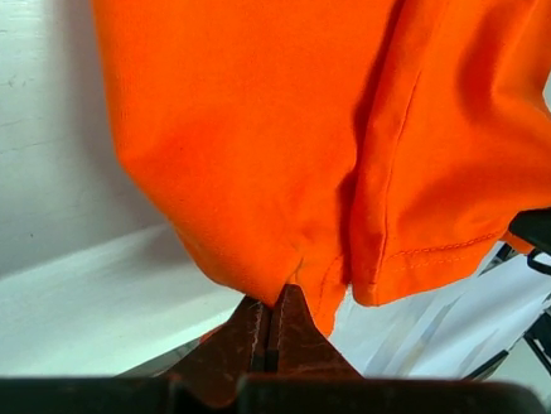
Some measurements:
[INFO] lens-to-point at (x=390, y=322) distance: 36.6 cm
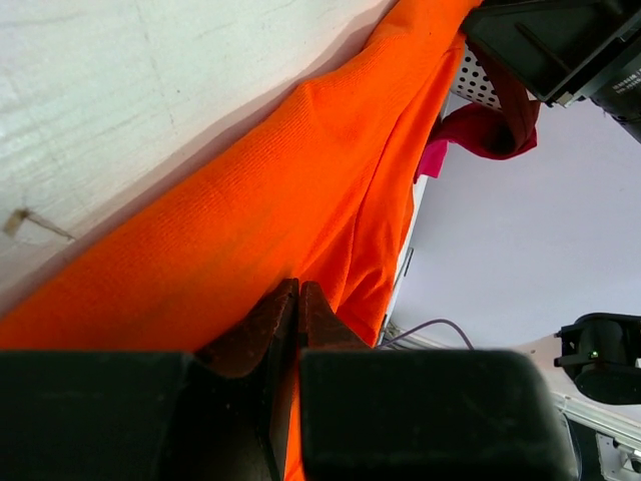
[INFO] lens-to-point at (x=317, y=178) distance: 12.9 cm
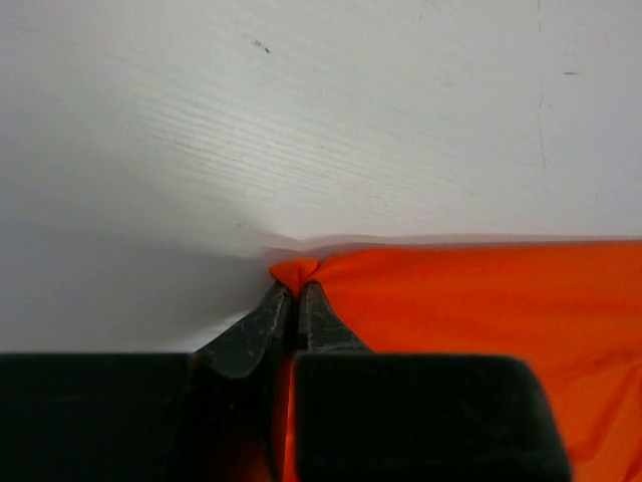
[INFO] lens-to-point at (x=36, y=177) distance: 10.5 cm
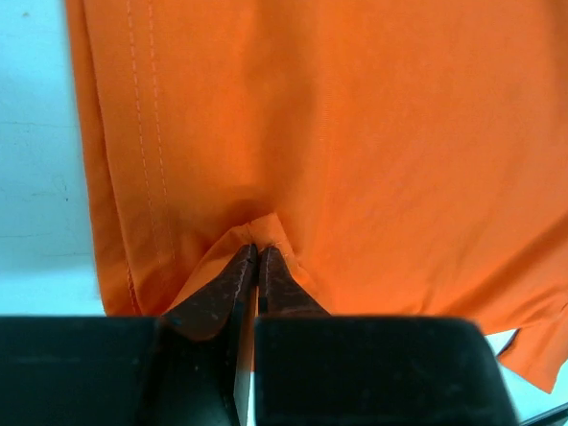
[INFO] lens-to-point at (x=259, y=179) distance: 15.0 cm
